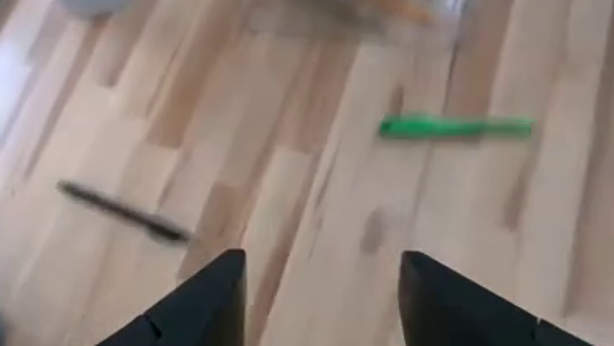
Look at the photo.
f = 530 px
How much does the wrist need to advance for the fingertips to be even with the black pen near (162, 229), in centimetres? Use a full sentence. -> Depth-wise, along the approach, the black pen near (162, 229) lies in front of the fingers by 33.4 cm.
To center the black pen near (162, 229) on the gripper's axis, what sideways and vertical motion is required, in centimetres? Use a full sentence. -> The sideways and vertical offset from the gripper's axis to the black pen near (162, 229) is 12.0 cm left and 14.3 cm down.
